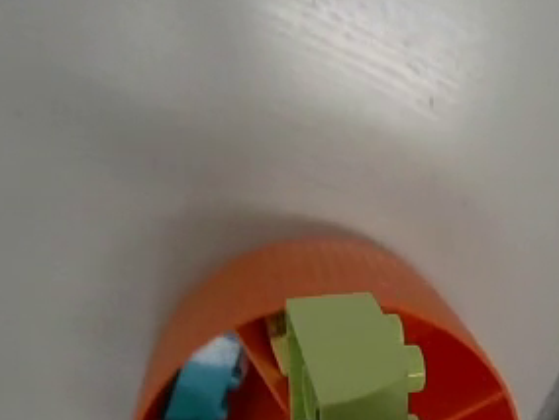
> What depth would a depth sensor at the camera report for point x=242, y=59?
32.8 centimeters
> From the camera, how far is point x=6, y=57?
32.3 centimeters
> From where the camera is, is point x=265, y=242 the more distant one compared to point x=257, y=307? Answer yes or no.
yes
